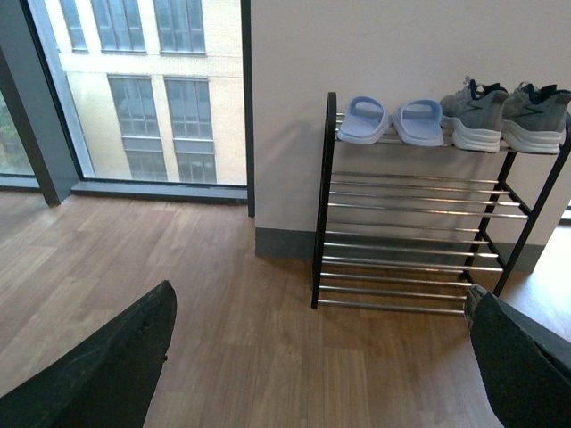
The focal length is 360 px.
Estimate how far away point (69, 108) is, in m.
1.526
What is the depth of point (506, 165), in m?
1.007
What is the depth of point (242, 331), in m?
0.914
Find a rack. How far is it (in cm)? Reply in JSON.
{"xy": [437, 274], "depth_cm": 111.5}
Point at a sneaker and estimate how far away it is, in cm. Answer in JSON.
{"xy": [473, 111], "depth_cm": 69.9}
